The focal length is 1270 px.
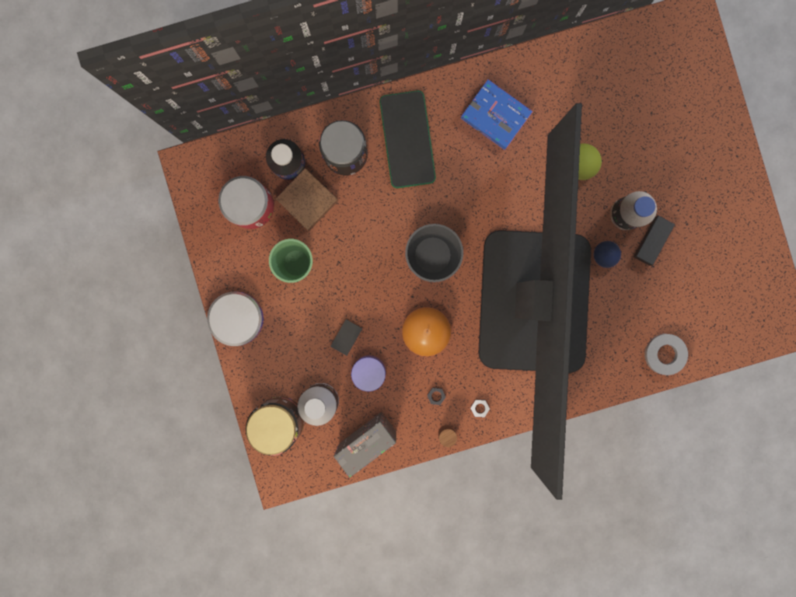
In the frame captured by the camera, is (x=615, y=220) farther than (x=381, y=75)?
No

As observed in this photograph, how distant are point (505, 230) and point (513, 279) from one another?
78 mm

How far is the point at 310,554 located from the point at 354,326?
3.102 feet

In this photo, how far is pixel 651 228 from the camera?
199.1 cm

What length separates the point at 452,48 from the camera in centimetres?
229.7

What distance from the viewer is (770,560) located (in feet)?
9.141

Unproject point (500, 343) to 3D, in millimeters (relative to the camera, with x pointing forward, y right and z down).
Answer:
(2009, 162, 72)

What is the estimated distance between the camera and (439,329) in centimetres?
195.2

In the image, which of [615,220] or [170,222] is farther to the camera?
[170,222]

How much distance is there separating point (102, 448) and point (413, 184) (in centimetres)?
114.4

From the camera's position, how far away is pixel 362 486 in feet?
9.143

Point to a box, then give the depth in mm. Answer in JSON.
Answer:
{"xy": [496, 114], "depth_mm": 1992}

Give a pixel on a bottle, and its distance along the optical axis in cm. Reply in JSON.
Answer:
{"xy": [318, 404], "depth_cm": 186.8}

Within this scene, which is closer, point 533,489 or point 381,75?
point 381,75

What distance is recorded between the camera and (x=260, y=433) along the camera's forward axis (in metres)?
1.867

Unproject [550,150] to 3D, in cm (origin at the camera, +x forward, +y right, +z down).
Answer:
(186.2, 22.3, -21.7)

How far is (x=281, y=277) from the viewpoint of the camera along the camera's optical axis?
1.915 meters

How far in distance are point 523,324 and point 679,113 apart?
1.367ft

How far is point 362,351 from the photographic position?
2.019 metres
